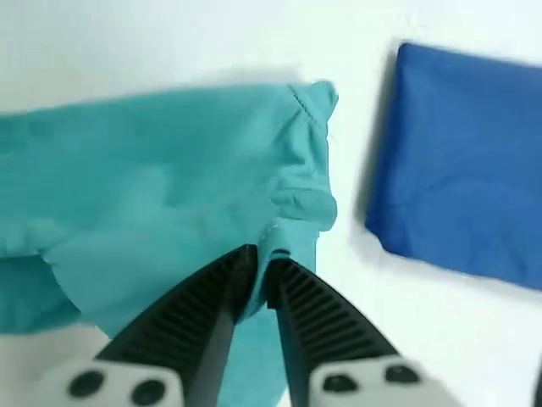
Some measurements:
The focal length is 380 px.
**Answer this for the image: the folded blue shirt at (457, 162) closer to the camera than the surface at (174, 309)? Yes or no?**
no

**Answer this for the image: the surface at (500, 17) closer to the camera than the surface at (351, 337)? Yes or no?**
no

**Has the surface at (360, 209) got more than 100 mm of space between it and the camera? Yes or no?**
yes

